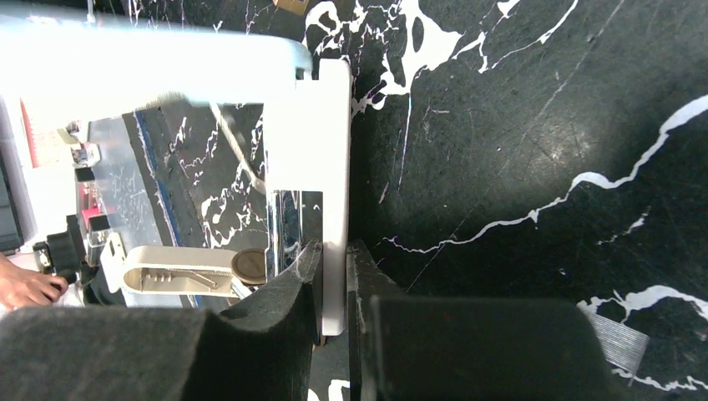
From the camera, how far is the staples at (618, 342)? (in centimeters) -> about 8.8 cm
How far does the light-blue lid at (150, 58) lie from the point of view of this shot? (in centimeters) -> about 10.7 cm
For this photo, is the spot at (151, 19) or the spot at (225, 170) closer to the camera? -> the spot at (225, 170)
